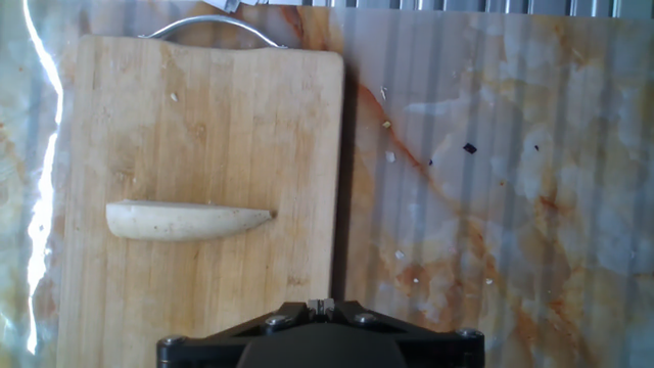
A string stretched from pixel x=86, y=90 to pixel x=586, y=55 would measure 18 inches.
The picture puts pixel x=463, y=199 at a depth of 17 inches.
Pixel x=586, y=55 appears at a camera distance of 17 inches.
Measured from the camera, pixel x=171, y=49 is 16 inches away.
